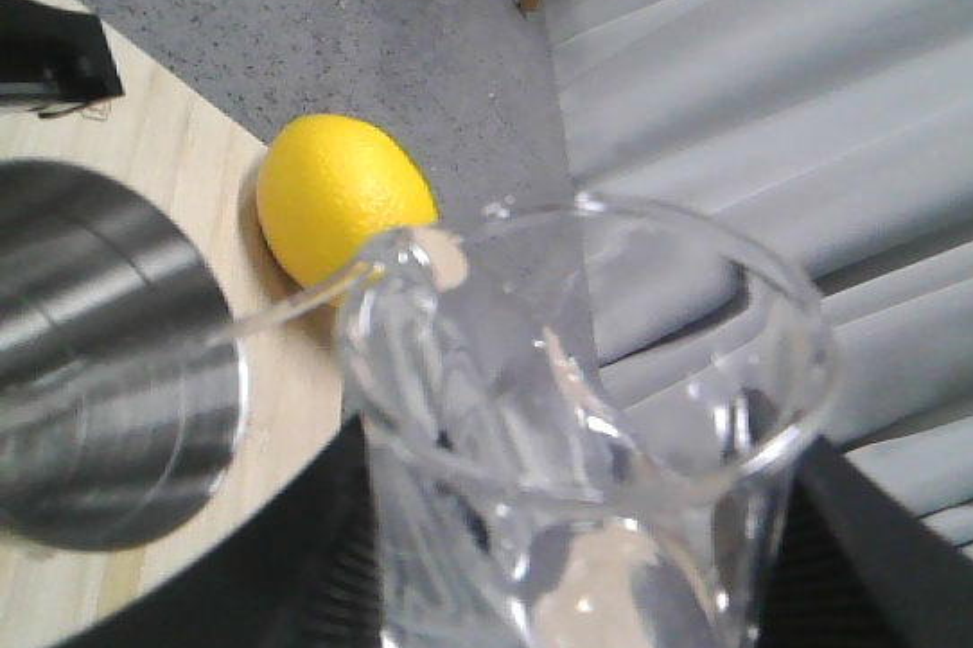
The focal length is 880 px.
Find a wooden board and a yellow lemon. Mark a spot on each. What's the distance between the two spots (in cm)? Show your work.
Wooden board: pixel (162, 139), depth ≈ 33.2 cm
Yellow lemon: pixel (336, 182), depth ≈ 33.5 cm
Gap across the image ≈ 6.6 cm
Depth gap = 33.5 - 33.2 = 0.3 cm
Total distance = √(gap across the image² + depth gap²) = √(6.6² + 0.3²) = 6.6 cm
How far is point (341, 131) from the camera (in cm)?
35.2
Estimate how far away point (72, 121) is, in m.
0.298
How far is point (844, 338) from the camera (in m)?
0.604
